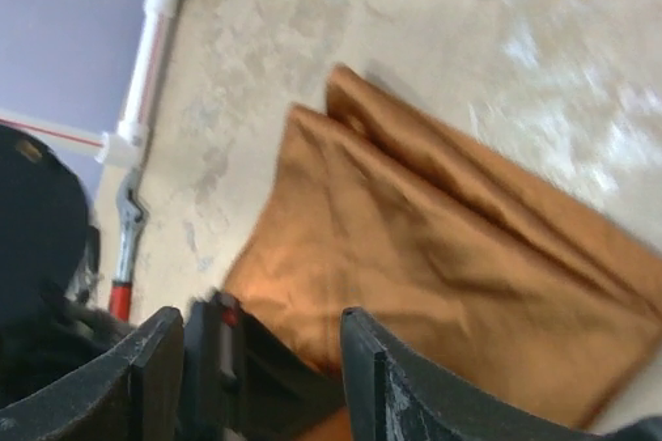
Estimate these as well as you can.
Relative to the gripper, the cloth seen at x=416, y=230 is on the right.
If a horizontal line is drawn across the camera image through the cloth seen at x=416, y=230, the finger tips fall below it.
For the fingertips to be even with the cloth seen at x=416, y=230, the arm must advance 4.5 in.
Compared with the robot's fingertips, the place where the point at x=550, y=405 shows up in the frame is lower.
